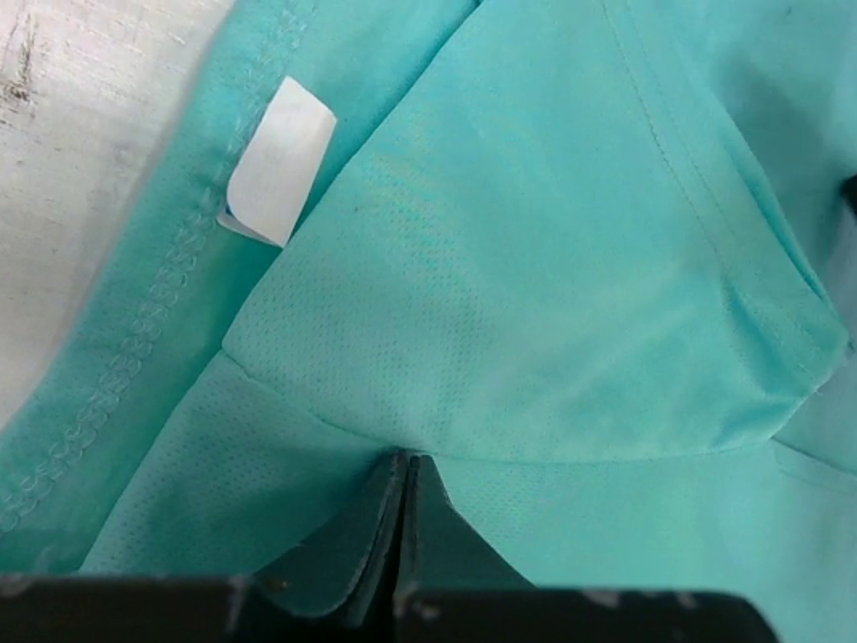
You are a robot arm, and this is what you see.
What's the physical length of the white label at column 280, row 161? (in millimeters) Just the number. 31
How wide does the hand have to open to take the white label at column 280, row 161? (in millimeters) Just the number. 14
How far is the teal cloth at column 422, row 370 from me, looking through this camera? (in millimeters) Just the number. 145
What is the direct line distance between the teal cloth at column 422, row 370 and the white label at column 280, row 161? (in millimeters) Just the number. 53
